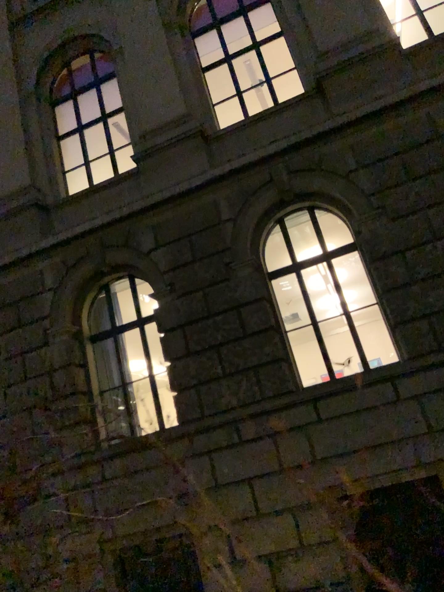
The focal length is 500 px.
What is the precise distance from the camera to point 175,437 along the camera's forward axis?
1.33 m

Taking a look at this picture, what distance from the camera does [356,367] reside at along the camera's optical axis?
148 centimetres

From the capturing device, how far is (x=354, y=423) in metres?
1.16

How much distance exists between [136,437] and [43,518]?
36 centimetres

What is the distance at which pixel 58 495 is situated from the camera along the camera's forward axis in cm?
140

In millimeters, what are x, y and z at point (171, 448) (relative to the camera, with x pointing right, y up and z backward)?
(-134, -427, -1332)

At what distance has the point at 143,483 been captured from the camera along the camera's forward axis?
1.43 meters

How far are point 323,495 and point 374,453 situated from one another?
150 mm

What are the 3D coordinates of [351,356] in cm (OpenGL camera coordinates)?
(38, -19, -146)

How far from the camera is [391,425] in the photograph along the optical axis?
4.17 ft

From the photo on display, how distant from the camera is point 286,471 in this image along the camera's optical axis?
3.79 feet

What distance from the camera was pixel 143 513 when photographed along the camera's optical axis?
1479 mm

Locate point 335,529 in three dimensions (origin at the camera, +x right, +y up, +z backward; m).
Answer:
(0.22, -0.47, -0.96)

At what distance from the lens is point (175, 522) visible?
1.44m
